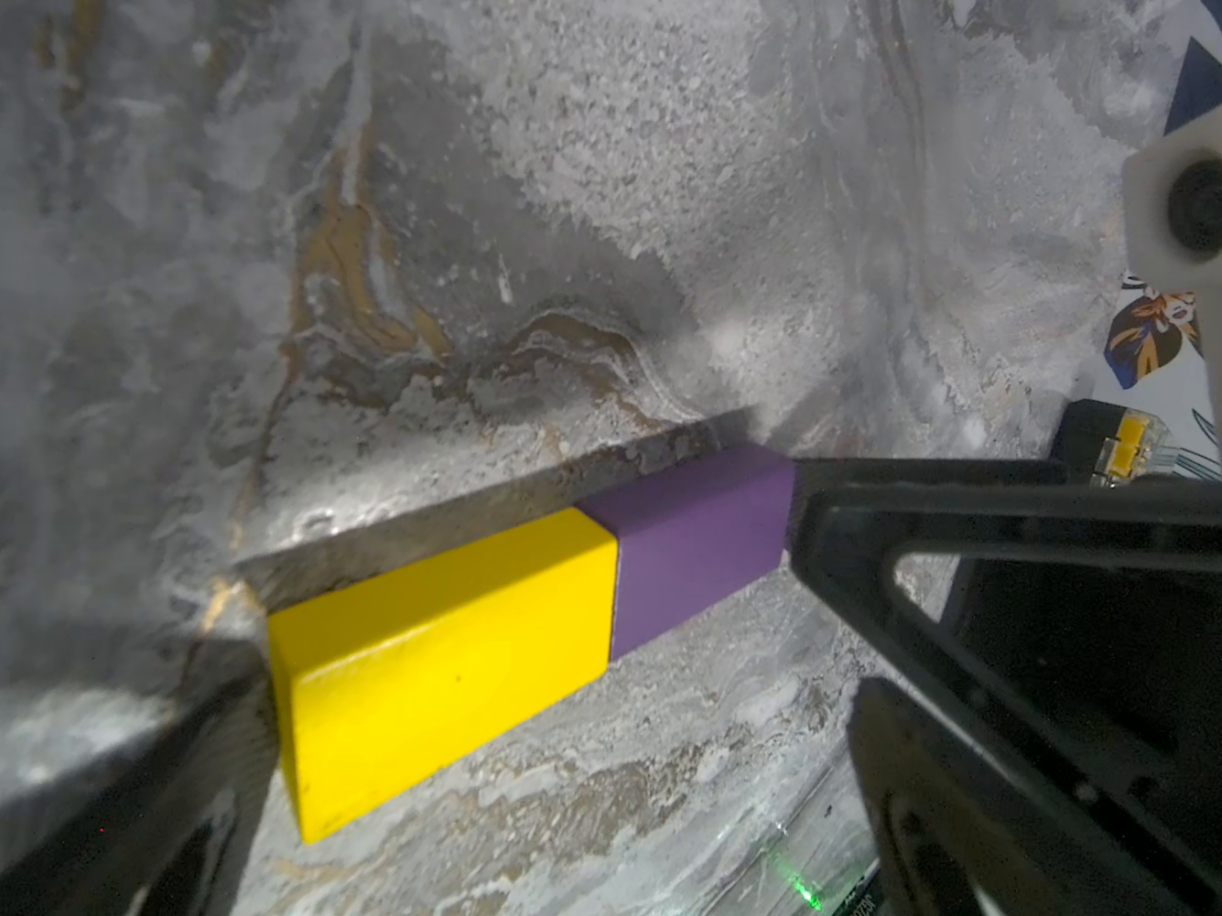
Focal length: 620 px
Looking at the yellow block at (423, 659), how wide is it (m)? about 0.032 meters
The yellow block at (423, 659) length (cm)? about 5.9 centimeters
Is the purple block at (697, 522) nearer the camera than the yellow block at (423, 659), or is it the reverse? the yellow block
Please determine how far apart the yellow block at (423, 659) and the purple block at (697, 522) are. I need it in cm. about 6.3 centimeters
